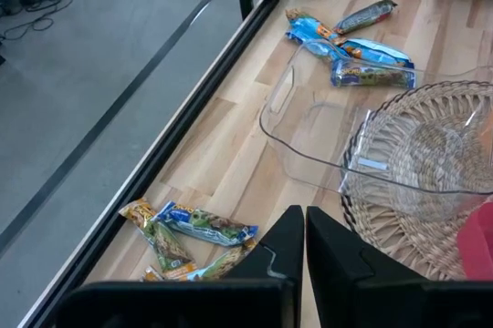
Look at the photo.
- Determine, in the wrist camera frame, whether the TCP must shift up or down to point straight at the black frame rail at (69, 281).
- The answer is down.
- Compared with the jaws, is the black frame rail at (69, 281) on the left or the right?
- For the black frame rail at (69, 281), it's left.
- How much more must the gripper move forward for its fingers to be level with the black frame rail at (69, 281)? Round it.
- 0.19 meters along the approach axis.
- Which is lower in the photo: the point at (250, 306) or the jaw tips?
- In the photo, the point at (250, 306) appears lower than the jaw tips.
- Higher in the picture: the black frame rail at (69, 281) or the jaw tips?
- The jaw tips are higher in the picture.
